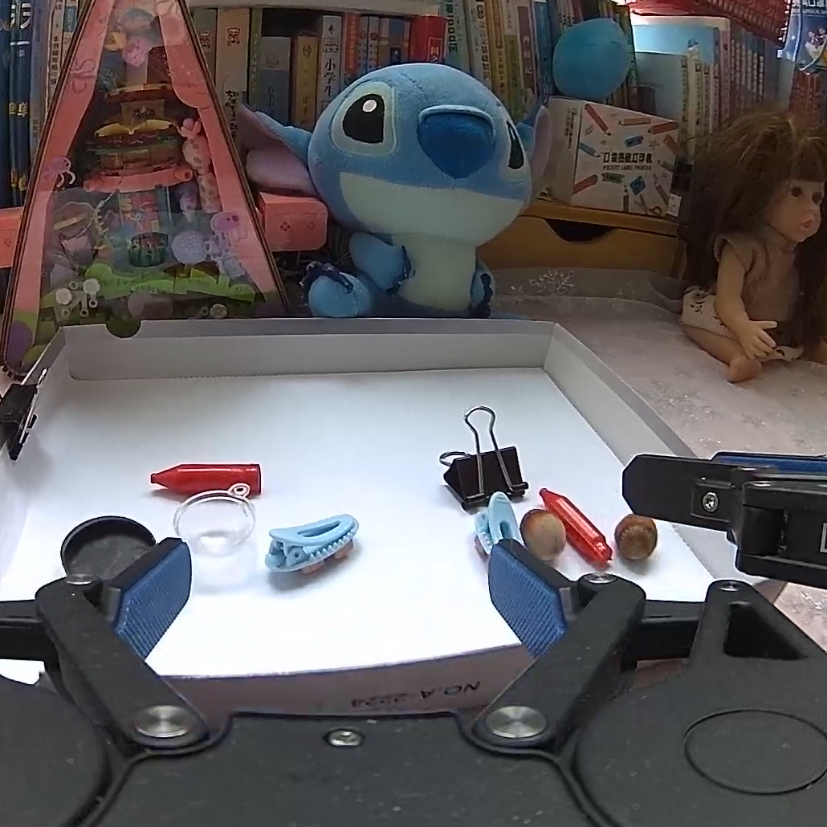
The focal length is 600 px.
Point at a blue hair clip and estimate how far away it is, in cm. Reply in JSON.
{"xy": [312, 542], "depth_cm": 20.8}
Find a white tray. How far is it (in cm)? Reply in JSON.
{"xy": [316, 359], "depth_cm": 34.4}
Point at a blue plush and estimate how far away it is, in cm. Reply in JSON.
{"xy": [421, 178], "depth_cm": 32.8}
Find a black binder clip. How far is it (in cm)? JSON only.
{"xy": [485, 471], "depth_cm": 25.6}
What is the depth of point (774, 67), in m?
0.471
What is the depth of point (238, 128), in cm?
39.4
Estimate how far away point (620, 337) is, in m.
0.438
